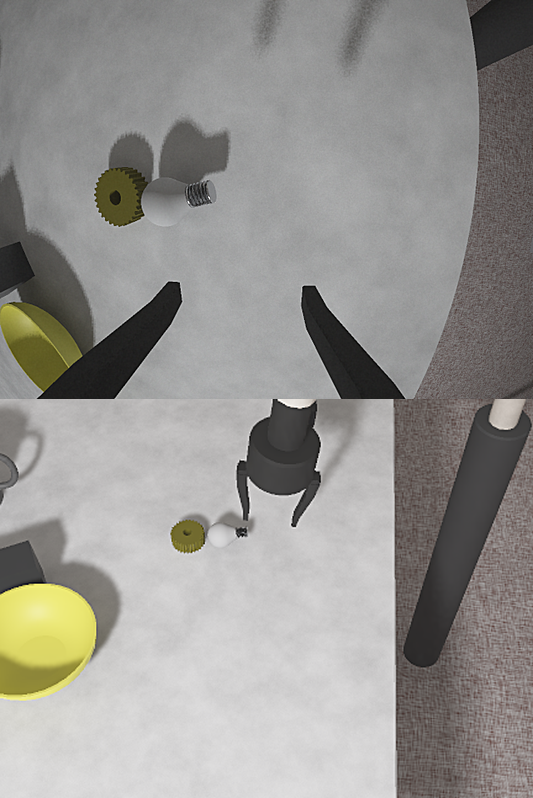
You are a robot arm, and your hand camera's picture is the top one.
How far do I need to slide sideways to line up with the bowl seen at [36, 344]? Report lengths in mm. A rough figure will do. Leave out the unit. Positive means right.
-324

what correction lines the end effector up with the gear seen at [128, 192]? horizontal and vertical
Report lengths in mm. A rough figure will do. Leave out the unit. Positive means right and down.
-95, -33

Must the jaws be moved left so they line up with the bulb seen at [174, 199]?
Yes

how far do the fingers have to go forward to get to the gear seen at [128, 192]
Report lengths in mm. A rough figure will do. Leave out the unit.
85

